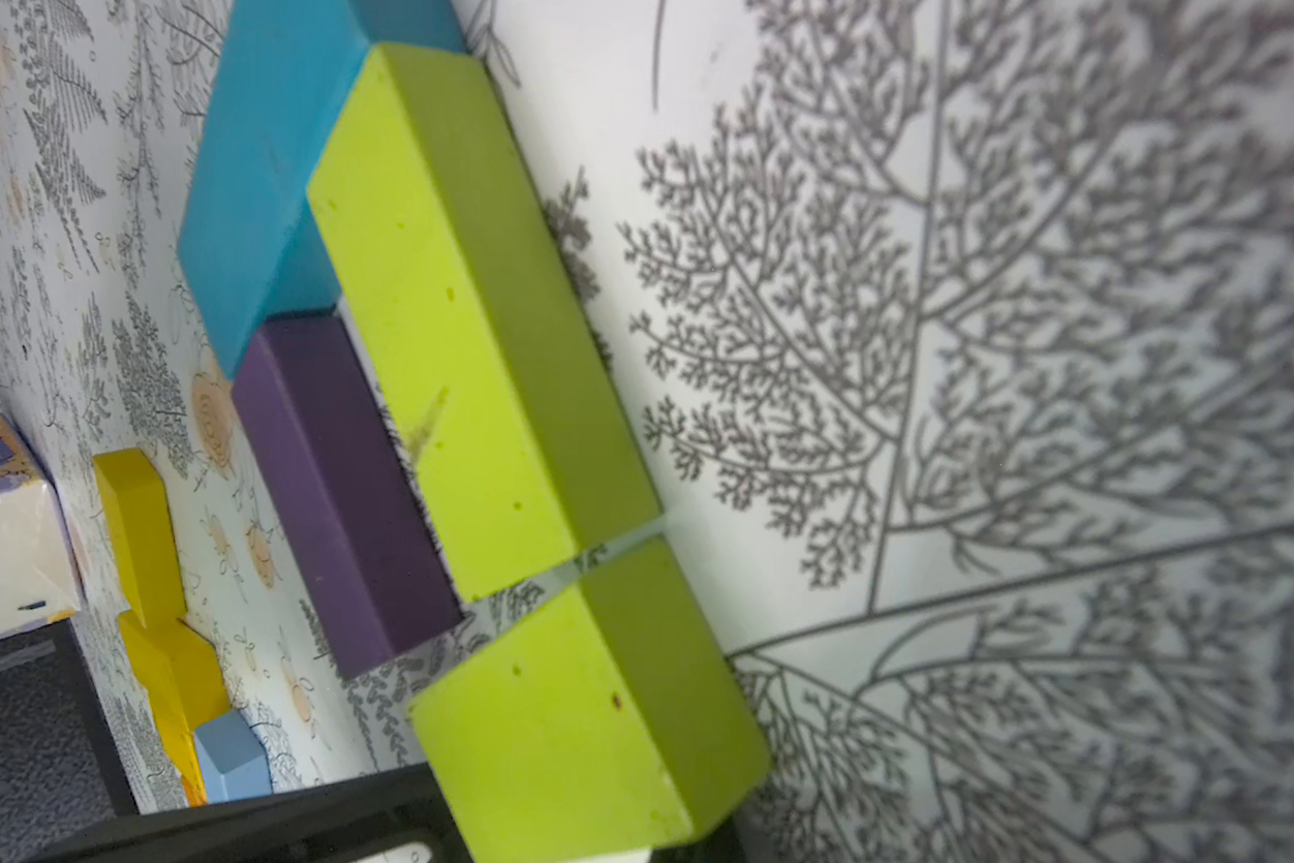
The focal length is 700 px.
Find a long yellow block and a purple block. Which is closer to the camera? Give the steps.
Long yellow block: at (129, 483), depth ≈ 23.9 cm
Purple block: at (383, 598), depth ≈ 11.0 cm
Depths: 11.0 < 23.9
Closer: purple block
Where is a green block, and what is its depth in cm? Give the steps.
Location: (501, 401)
Edges: (366, 62), (563, 560)
Span in pixels = √((563 - 366)² + (560 - 62)²) = 536 px
Actual span ≈ 5.4 cm
Depth = focal length × actual span / span in pixels = 700 × 5.4 / 536 = 7.1 cm
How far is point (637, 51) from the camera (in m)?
0.069
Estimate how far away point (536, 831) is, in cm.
9.2
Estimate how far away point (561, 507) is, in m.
0.072
